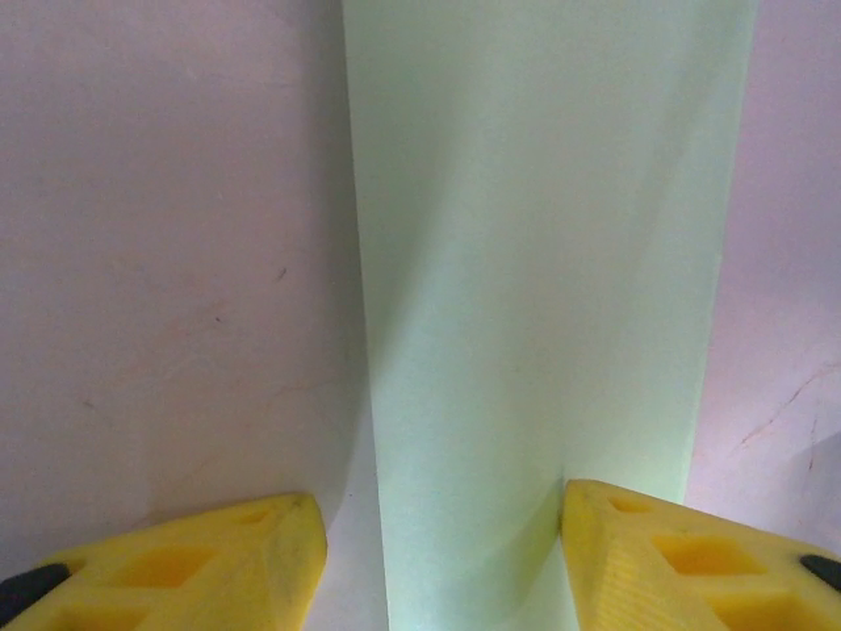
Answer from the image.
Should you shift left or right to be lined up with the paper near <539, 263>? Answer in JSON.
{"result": "right"}
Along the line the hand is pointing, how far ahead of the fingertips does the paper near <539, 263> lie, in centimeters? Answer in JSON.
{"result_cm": 2.1}
